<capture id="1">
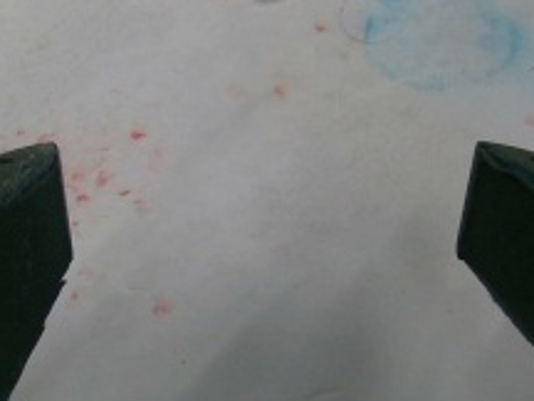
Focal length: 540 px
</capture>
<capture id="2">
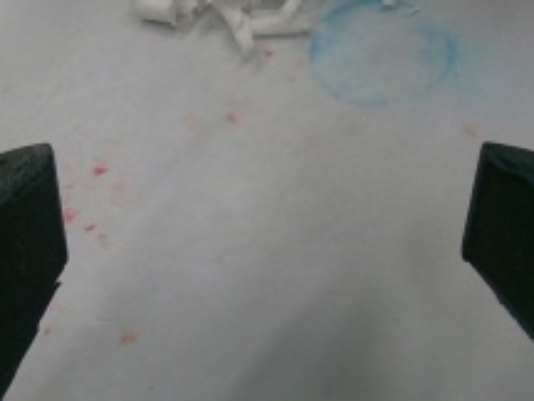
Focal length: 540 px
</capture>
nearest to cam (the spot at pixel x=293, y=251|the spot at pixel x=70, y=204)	spot at pixel x=293, y=251
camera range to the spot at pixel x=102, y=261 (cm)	15
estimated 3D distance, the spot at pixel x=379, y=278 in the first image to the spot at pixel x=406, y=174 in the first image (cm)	3
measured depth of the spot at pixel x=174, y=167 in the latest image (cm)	16
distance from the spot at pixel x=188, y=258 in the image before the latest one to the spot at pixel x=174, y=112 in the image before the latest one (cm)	5
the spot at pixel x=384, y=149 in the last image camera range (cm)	15
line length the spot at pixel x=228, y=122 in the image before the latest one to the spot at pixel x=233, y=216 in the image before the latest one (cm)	3
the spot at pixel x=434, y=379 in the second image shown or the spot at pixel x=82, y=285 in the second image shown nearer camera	spot at pixel x=434, y=379 in the second image shown
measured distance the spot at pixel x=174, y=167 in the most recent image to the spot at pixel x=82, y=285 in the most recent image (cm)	4
